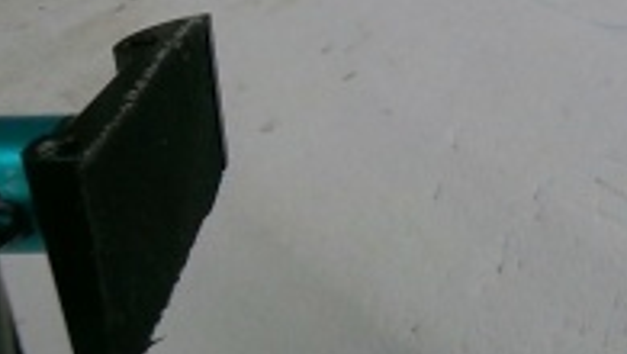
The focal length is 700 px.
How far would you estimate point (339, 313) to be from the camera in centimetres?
17.3

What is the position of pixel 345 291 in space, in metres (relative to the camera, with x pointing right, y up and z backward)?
(0.009, -0.028, -0.177)

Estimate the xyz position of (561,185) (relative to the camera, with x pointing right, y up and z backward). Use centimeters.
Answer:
(7.0, -0.3, -19.3)

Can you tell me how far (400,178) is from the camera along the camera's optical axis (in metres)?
0.197

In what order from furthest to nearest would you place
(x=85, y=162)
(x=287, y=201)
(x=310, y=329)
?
1. (x=287, y=201)
2. (x=310, y=329)
3. (x=85, y=162)

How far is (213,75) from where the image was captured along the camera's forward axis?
0.116m

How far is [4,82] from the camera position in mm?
225

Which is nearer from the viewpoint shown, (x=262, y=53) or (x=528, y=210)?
(x=528, y=210)

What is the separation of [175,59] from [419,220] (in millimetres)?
106

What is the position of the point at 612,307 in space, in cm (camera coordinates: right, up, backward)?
(7.4, -3.3, -17.0)

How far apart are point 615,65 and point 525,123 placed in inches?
1.73

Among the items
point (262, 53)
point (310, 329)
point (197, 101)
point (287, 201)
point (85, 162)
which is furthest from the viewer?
point (262, 53)

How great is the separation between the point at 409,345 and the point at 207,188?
0.260ft

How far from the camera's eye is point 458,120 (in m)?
0.208

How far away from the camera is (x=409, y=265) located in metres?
0.180

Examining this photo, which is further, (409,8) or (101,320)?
(409,8)

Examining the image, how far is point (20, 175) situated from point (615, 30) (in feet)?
0.679

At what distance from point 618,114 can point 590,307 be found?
69 millimetres

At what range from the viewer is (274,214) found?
7.53 inches

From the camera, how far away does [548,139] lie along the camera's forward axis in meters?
0.202

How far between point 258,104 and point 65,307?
0.457ft

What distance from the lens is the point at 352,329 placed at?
171mm
